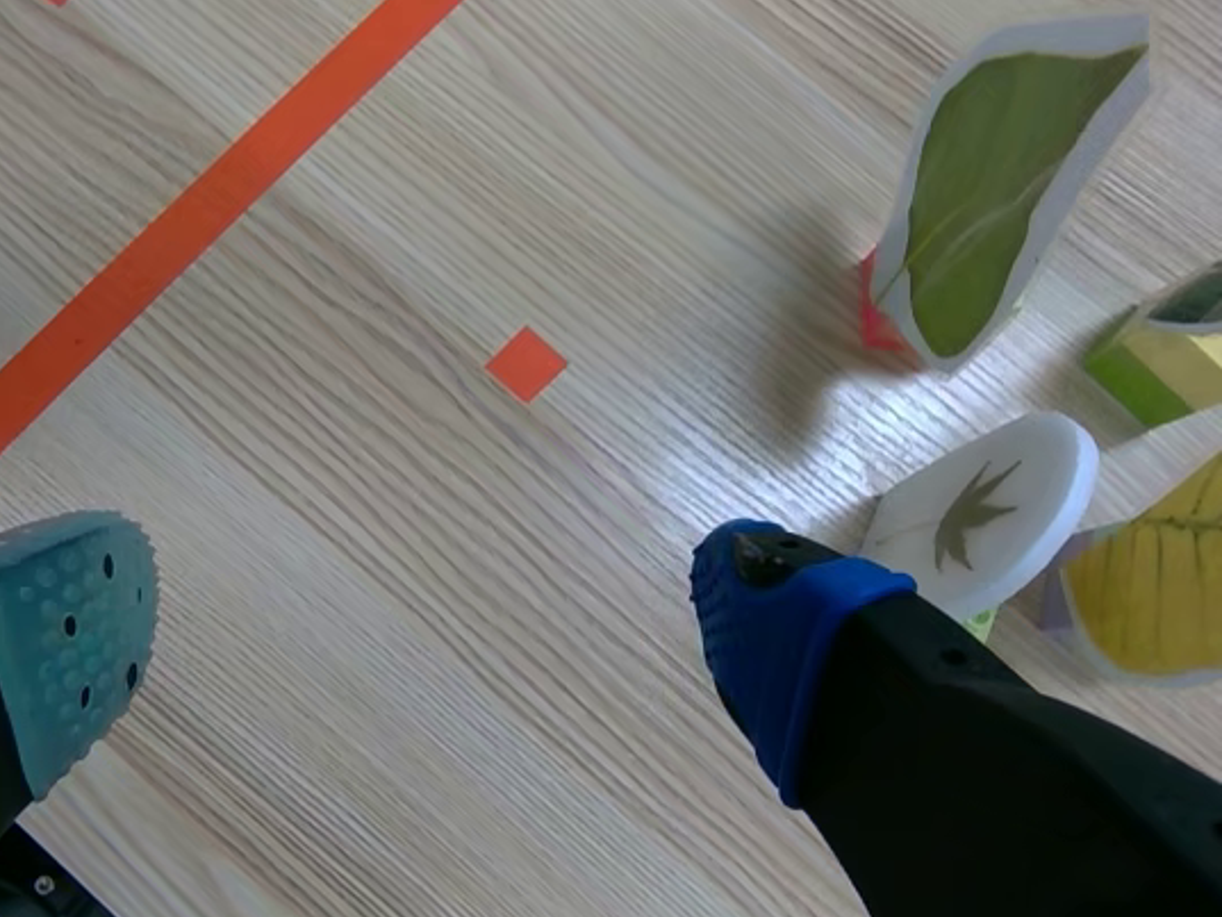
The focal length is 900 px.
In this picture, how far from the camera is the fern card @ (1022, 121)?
About 21.4 centimeters from the camera.
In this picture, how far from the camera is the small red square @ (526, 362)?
About 30.2 centimeters from the camera.
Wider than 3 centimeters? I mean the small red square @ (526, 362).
no
